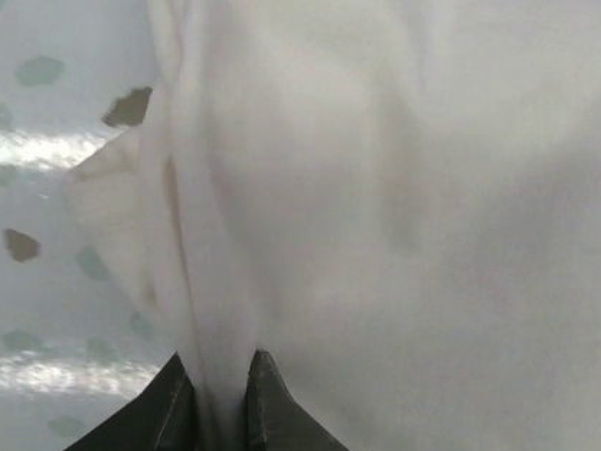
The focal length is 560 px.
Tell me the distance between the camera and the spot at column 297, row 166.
153 millimetres.
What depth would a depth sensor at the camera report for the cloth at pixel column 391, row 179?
155 millimetres.
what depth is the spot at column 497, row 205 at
158 millimetres.
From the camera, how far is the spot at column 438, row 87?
153 millimetres.
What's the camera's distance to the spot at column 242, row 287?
150 millimetres.
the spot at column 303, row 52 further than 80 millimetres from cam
Yep.
